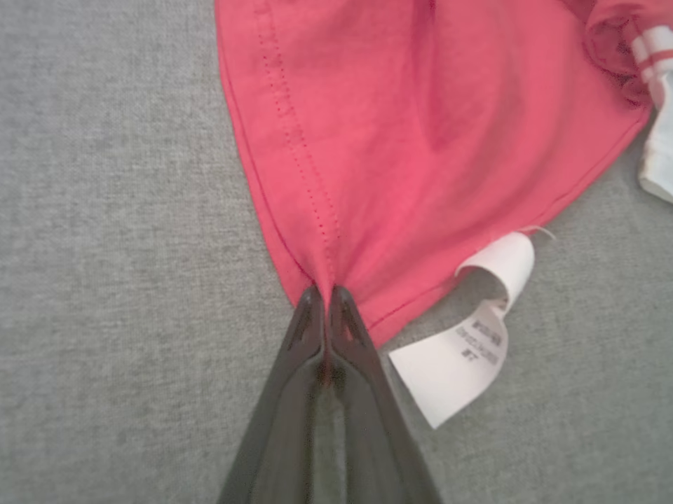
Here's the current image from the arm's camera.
- Please compare the surface at x=79, y=101 and the surface at x=383, y=101 and say which is nearer to the camera. Tell me briefly.
- The surface at x=79, y=101 is in front.
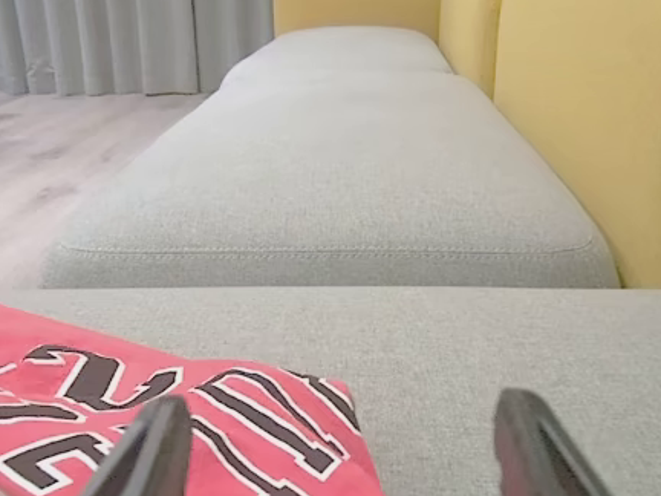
- Please compare the surface at x=61, y=22 and the surface at x=240, y=228 and say which is nearer to the camera. Tell me briefly.
- The surface at x=240, y=228 is in front.
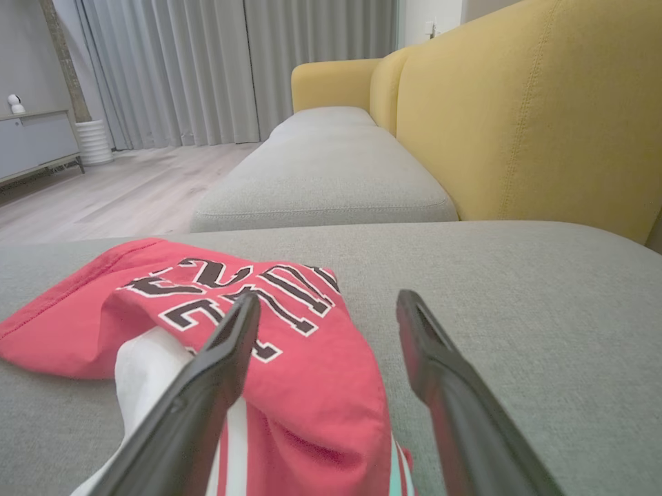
- Please compare the surface at x=324, y=24 and the surface at x=537, y=90 and say which is nearer to the camera. Tell me briefly.
- The surface at x=537, y=90 is in front.
